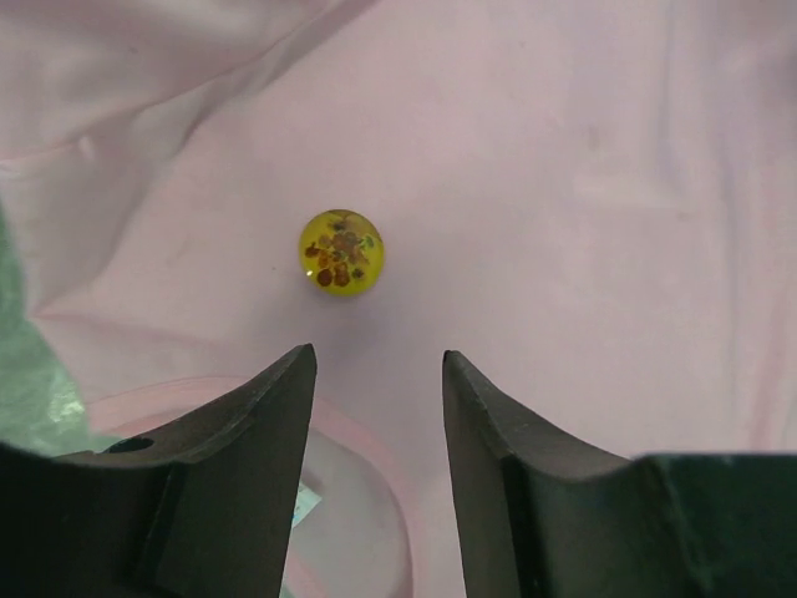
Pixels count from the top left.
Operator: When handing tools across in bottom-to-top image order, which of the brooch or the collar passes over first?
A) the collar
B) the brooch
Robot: A
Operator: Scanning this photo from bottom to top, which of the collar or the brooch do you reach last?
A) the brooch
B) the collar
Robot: A
